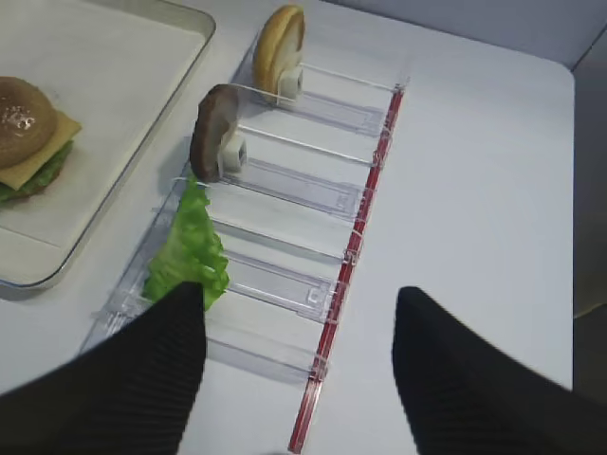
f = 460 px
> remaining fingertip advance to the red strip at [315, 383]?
189 mm from the fingertips.
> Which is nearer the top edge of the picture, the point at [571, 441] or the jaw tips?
The jaw tips are closer to the top edge than the point at [571, 441].
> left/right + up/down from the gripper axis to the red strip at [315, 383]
The gripper should go 9 mm to the right and 194 mm down.
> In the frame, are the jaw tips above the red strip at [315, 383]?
Yes.
